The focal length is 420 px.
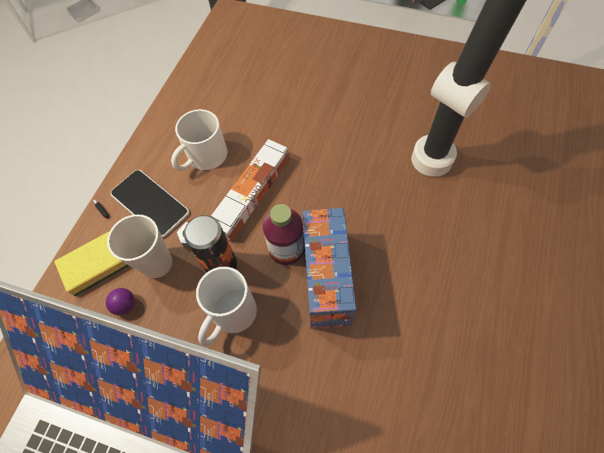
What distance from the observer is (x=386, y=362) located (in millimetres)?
627

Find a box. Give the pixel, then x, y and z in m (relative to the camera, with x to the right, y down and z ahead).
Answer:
[251,188], at (-0.088, -0.066, 0.728)

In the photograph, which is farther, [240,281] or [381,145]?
[381,145]

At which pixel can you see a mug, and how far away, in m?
(198, 132), 0.803 m

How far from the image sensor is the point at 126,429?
0.58 meters

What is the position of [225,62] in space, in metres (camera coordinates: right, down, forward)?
(-0.165, -0.356, 0.919)

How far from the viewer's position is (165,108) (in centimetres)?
86.5

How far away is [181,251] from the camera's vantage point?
0.72m

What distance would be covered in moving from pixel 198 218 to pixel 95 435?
0.33m

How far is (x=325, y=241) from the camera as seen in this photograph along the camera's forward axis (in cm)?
61.9

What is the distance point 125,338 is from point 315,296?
0.800 feet

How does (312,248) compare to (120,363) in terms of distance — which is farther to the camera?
(312,248)

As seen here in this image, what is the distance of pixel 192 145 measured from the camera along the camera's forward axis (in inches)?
28.67

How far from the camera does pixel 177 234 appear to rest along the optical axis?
71.1 centimetres

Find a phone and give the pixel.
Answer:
(150, 202)

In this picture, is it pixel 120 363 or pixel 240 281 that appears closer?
pixel 120 363

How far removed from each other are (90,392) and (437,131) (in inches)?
25.01

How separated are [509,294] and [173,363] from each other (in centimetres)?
50.8

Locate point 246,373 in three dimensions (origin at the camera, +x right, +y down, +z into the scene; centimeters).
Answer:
(-5.9, 15.6, 44.9)

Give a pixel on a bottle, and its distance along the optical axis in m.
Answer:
(284, 234), 0.617 m

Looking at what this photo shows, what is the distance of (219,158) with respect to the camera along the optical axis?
782 mm
